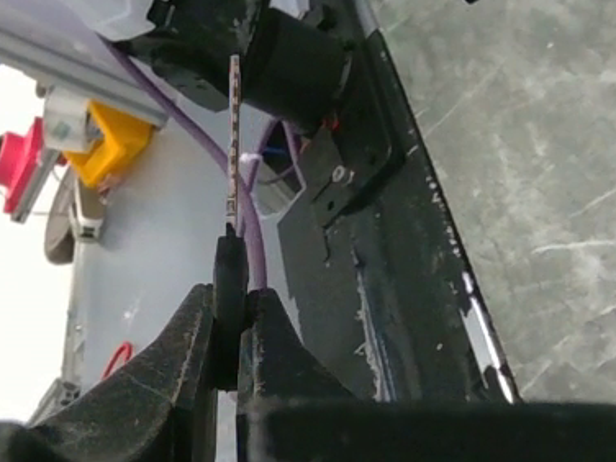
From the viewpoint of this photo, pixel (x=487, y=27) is 37.0cm away.
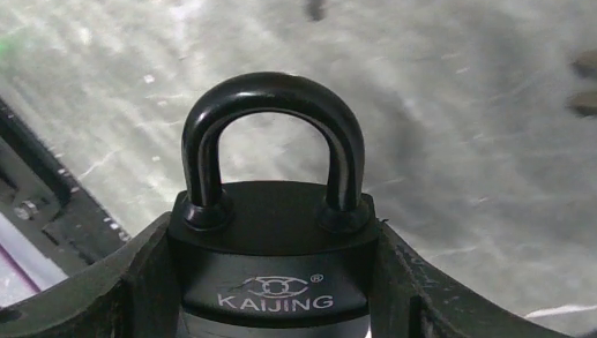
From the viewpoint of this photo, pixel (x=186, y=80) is 19.2cm away.
